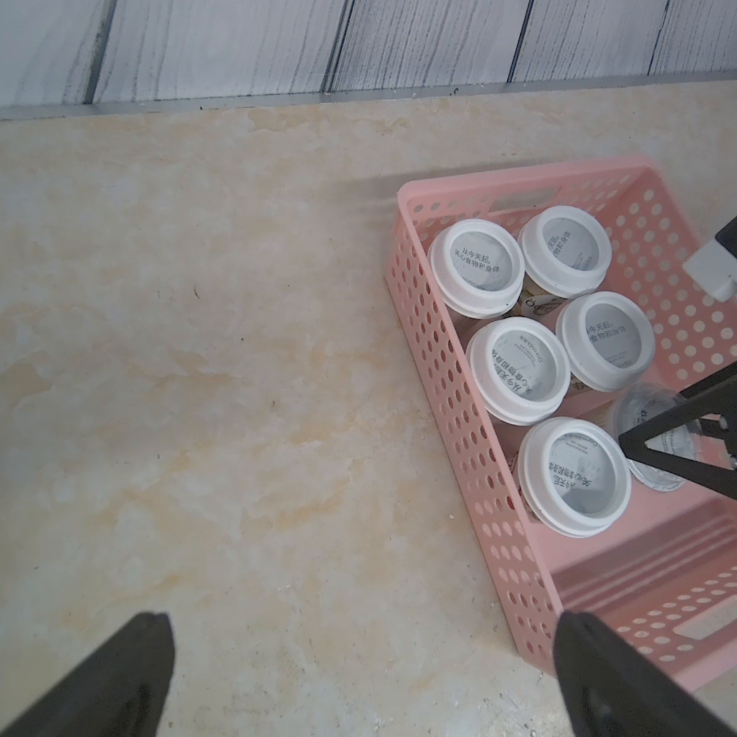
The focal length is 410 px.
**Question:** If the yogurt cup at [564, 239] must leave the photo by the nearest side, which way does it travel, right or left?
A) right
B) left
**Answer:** A) right

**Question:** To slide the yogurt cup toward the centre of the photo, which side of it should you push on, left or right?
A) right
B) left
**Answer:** A) right

